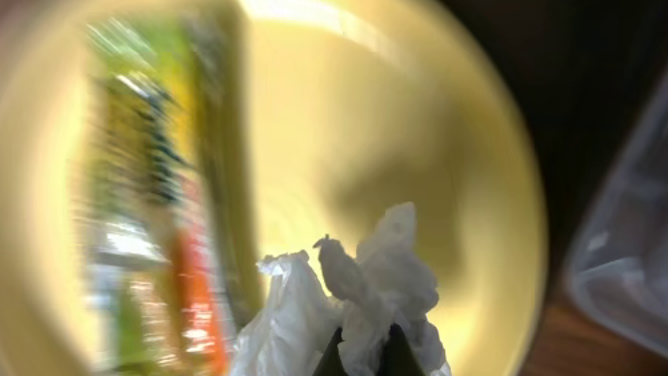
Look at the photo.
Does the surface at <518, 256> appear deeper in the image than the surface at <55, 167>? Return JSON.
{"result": false}
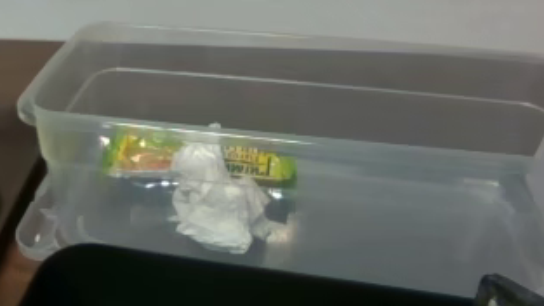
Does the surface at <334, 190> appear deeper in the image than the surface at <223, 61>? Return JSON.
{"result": false}
